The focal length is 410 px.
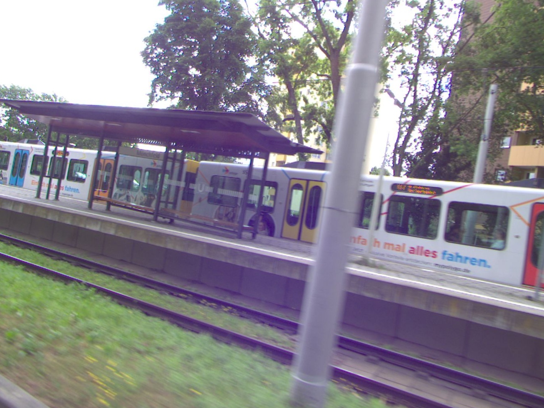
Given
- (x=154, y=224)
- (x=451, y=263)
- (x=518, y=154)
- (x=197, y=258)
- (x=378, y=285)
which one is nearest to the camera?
(x=378, y=285)

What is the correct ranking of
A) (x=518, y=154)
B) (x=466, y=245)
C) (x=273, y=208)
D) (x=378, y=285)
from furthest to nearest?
(x=518, y=154), (x=273, y=208), (x=466, y=245), (x=378, y=285)

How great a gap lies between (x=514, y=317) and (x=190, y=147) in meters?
9.59

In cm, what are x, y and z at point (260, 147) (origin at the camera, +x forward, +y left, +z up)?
(1143, 34, 152)

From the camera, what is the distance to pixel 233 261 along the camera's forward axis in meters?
8.96

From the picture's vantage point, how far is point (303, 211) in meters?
14.1

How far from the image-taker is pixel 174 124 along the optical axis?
37.7ft

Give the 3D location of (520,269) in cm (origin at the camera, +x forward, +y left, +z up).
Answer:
(1062, -633, -160)

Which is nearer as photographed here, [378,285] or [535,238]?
[378,285]

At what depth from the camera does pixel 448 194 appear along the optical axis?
11738 millimetres

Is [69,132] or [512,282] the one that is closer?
[512,282]

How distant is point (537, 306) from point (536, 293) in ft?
7.72

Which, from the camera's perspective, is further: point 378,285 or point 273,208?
point 273,208

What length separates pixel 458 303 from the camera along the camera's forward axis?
685cm

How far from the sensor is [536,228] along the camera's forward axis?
10.5 m

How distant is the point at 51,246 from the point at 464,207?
13.1 m

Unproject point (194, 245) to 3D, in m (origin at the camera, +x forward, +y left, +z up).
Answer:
(9.50, 1.82, -0.93)

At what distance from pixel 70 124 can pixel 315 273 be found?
11897 mm

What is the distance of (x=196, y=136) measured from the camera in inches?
476

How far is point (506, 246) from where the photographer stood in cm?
1086

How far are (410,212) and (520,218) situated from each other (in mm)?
4217

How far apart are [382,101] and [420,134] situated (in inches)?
920

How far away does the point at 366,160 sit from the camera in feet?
11.8
